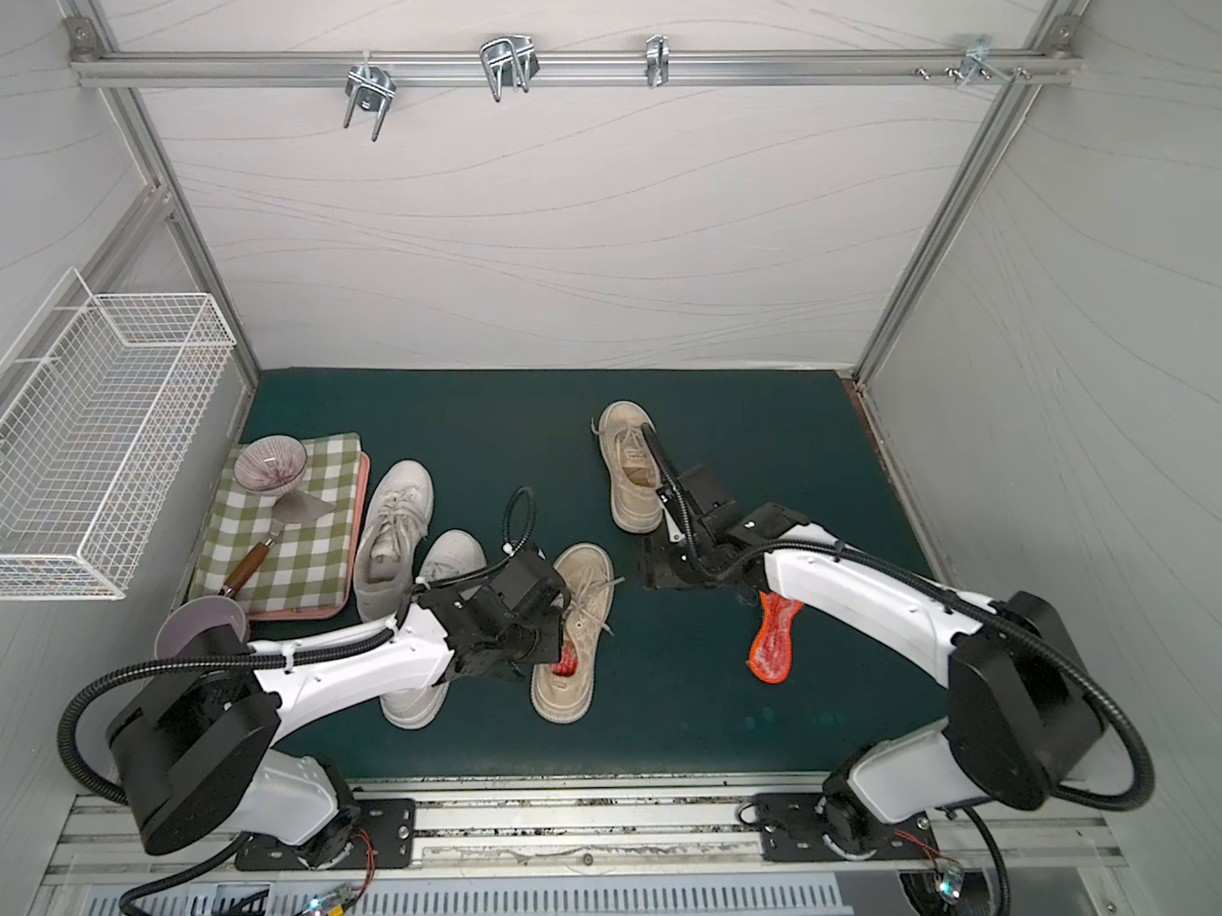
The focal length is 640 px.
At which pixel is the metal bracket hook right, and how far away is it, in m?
(977, 64), 0.775 m
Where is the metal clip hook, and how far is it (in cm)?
(657, 62), 79.6 cm
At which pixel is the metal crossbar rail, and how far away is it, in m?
(86, 68), 0.784 m
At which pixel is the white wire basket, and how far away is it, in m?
(50, 481), 0.691 m
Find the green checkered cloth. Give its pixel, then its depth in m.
(310, 564), 0.973 m
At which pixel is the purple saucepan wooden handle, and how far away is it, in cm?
(182, 629), 86.8 cm
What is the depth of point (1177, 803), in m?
0.68
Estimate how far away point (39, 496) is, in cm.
67.8
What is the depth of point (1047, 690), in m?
0.47
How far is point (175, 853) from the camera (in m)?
0.43
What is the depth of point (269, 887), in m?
0.72
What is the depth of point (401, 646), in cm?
55.1
